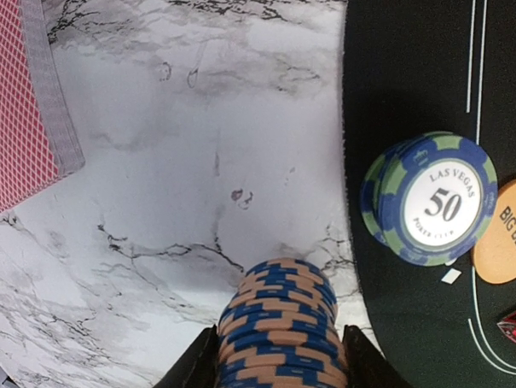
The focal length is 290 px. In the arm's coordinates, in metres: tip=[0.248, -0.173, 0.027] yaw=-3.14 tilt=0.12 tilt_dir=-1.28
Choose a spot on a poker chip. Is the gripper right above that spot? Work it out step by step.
Poker chip: at (431, 188)
Where the gripper would land: (282, 305)
Error right in the image ≈ 0.042 m
Error up in the image ≈ 0.057 m
Image right, in the arm's axes = (cos(yaw), sin(yaw)) = (cos(-3.14), sin(-3.14)) = (-1.000, -0.002)
Image up, in the arm's axes = (-sin(yaw), cos(yaw)) = (0.002, -1.000)
Move = error right × image right + error up × image up = 0.042 × (-1.000, -0.002) + 0.057 × (0.002, -1.000) = (-0.042, -0.057) m
New position = tip + move = (0.248, -0.173) + (-0.042, -0.057) = (0.206, -0.230) m
Length of the move = √((-0.042)² + (-0.057)²) = 0.071 m
Lined up (within 0.02 m)? 0.071 ≥ 0.02, so no
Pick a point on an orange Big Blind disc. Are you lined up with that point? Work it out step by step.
Orange Big Blind disc: at (510, 246)
Where the gripper would land: (282, 305)
Error right in the image ≈ 0.099 m
Error up in the image ≈ 0.025 m
Image right, in the arm's axes = (cos(yaw), sin(yaw)) = (cos(-3.14), sin(-3.14)) = (-1.000, -0.002)
Image up, in the arm's axes = (-sin(yaw), cos(yaw)) = (0.002, -1.000)
Move = error right × image right + error up × image up = 0.099 × (-1.000, -0.002) + 0.025 × (0.002, -1.000) = (-0.099, -0.025) m
New position = tip + move = (0.248, -0.173) + (-0.099, -0.025) = (0.149, -0.198) m
Length of the move = √((-0.099)² + (-0.025)²) = 0.102 m
Lined up (within 0.02 m)? 0.102 ≥ 0.02, so no
